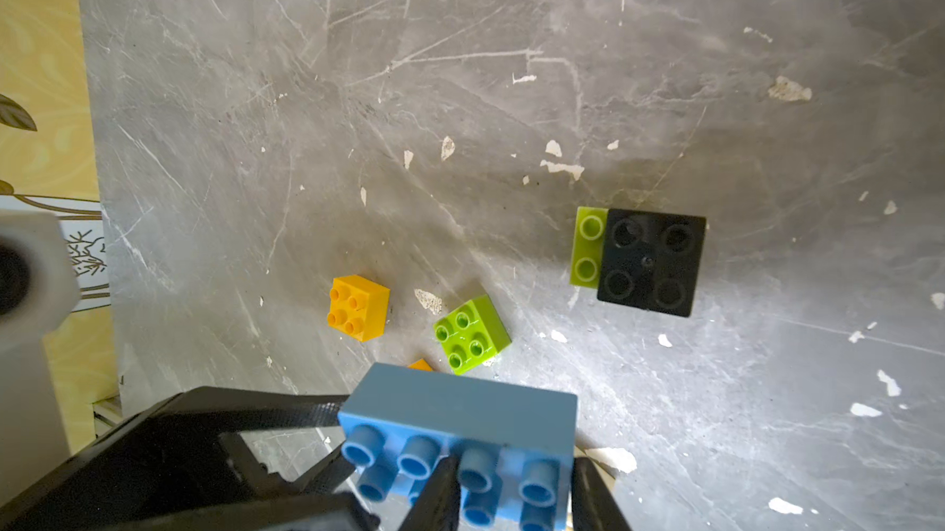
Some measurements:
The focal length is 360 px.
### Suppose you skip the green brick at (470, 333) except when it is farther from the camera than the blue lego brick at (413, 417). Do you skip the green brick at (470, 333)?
no

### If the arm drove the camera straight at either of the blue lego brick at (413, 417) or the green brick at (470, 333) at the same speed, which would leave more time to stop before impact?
the green brick

